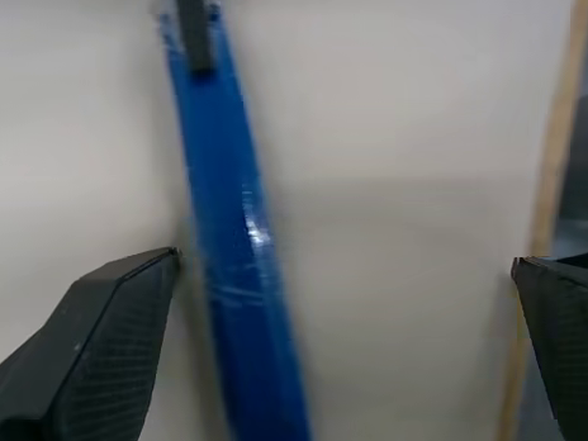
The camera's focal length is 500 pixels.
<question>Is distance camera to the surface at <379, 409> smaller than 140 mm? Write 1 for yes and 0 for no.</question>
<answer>1</answer>
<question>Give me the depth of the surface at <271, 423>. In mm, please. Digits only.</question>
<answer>88</answer>
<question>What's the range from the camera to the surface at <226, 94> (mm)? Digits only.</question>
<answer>106</answer>
